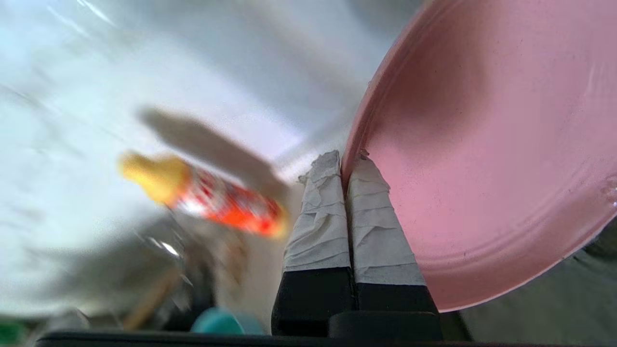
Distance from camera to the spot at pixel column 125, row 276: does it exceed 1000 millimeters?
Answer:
no
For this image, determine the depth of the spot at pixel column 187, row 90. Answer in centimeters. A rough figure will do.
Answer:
about 37 centimeters
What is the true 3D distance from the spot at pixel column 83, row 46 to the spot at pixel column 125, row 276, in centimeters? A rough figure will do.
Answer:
about 50 centimeters
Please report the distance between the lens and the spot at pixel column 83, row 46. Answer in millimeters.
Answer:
about 306 millimeters
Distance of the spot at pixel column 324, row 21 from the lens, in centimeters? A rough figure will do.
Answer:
about 33 centimeters
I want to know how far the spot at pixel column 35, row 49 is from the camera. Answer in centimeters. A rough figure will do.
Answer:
about 29 centimeters
